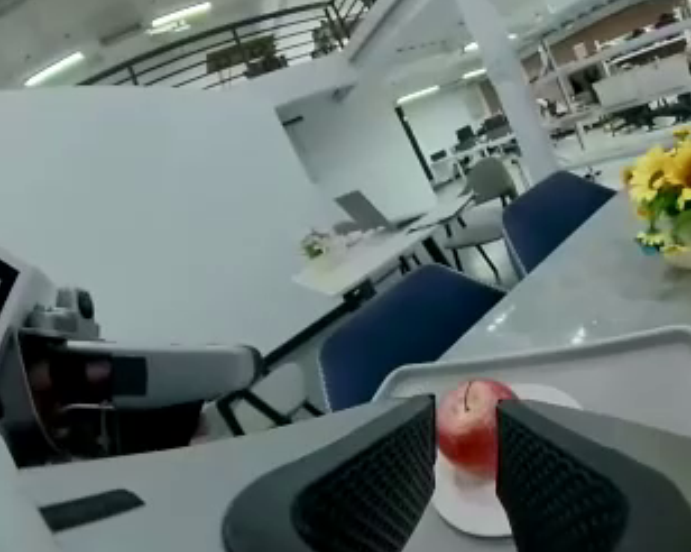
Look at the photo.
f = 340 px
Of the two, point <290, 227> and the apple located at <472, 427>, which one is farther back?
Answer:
Point <290, 227>.
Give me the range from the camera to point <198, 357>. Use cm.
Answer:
19.9 cm.
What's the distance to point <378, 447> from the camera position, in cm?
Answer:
8.3 cm.
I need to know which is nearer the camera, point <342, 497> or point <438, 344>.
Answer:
Point <342, 497>.
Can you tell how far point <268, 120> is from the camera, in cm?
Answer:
290.4 cm.
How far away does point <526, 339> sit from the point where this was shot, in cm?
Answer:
40.1 cm.
